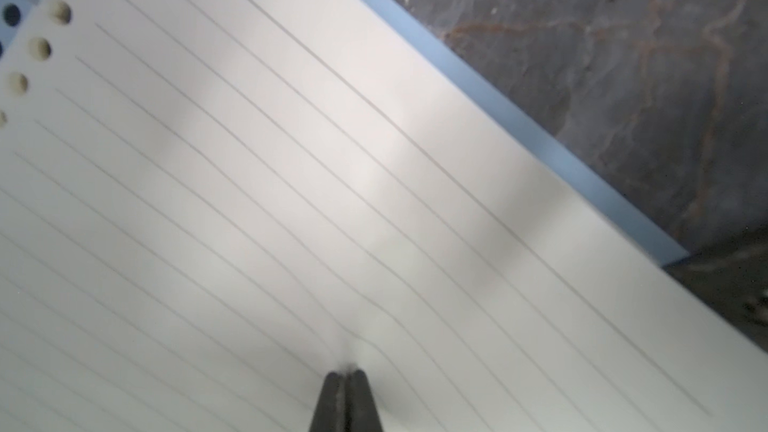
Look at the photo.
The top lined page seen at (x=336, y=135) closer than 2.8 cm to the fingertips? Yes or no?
No
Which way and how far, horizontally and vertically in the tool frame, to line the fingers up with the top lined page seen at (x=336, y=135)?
Left 0.3 cm; up 5.8 cm
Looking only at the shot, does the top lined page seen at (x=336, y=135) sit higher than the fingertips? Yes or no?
Yes
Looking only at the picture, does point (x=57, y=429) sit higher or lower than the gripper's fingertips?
Lower
